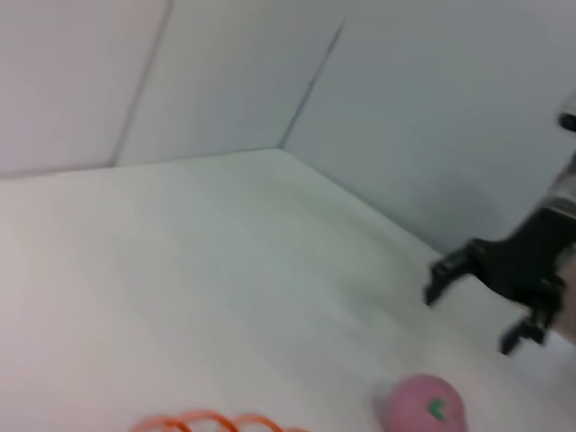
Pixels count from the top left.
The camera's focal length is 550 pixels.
1. Can you estimate how far point (458, 37) is from point (492, 337)?
A) 0.19 meters B) 0.39 meters
B
2. Can you estimate how far point (353, 158) is from point (204, 254)?
A) 0.40 meters B) 0.27 meters C) 0.59 meters
A
3. Can you estimate how far point (466, 65) is from point (495, 317)?
A) 0.21 meters B) 0.34 meters
B
4. Along the viewing direction, how far away is point (495, 317)?
A) 0.71 meters B) 0.15 meters C) 0.33 meters D) 1.55 meters
A
5. From the camera, how far is point (300, 238)?
A) 1.35 meters B) 0.64 meters C) 0.30 meters D) 0.14 meters
B
6. How far away does point (492, 337) sit from the point where this was shot?
A) 0.65 meters B) 0.98 meters
A
7. Say the depth of point (204, 254).
A) 0.26 meters B) 0.13 meters C) 1.00 meters D) 0.51 meters
D
